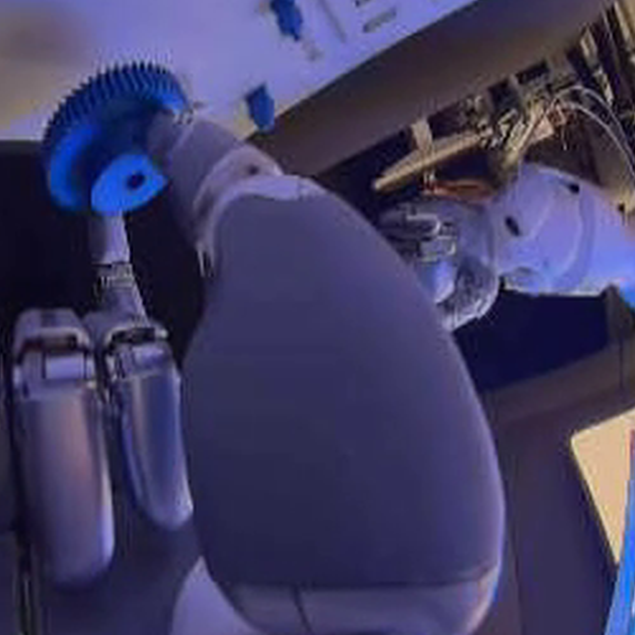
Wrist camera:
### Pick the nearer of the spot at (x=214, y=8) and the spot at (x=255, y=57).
spot at (x=214, y=8)

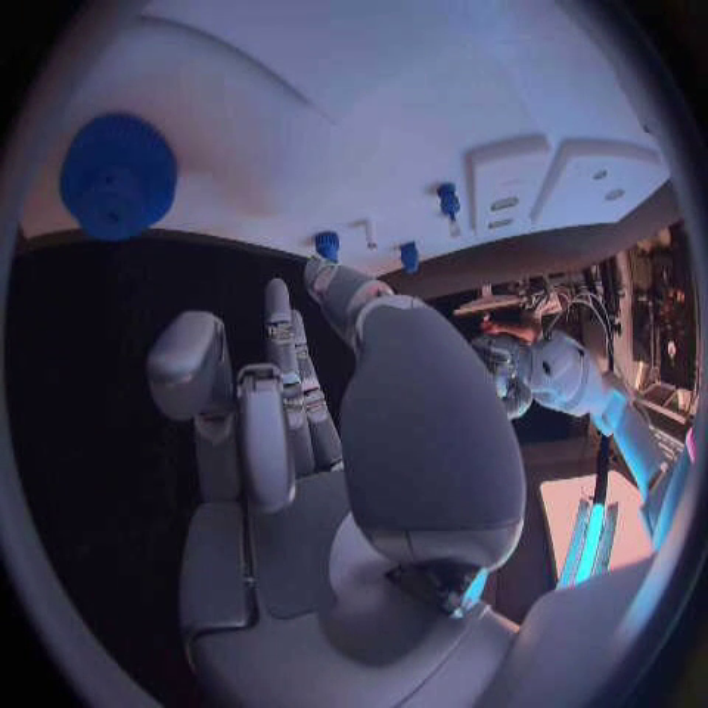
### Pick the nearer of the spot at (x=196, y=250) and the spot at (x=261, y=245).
spot at (x=196, y=250)

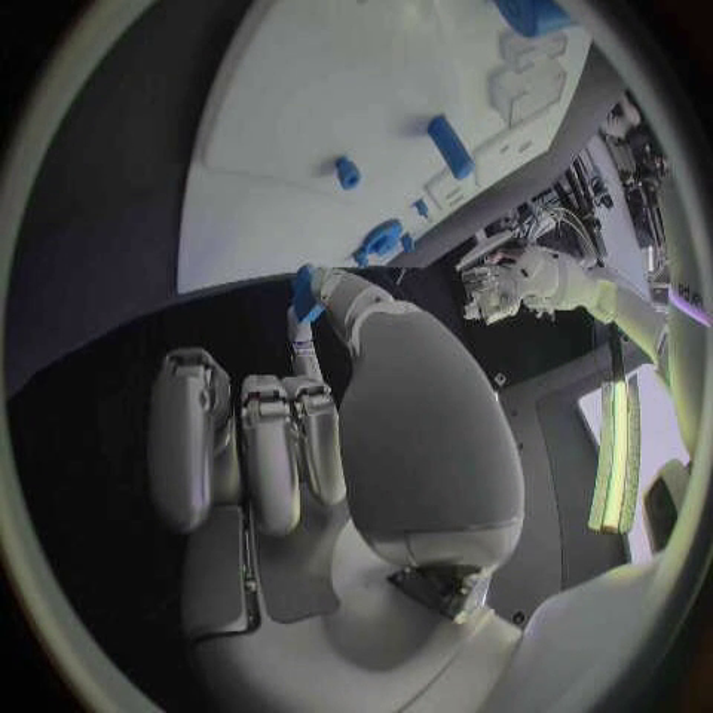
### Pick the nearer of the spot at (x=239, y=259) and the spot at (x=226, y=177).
spot at (x=226, y=177)

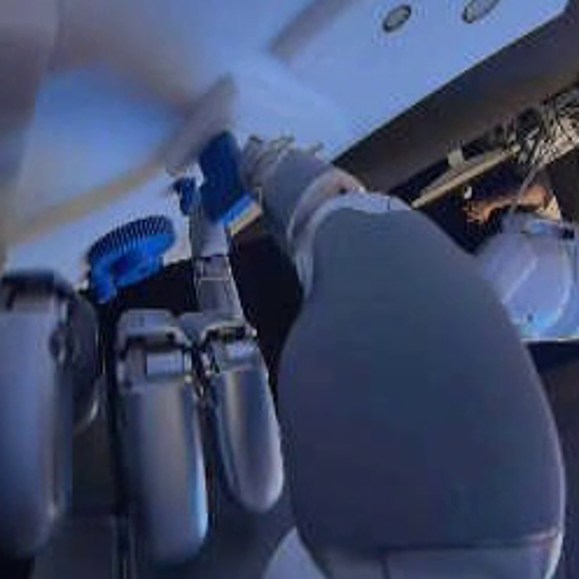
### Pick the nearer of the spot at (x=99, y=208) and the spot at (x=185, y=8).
spot at (x=185, y=8)

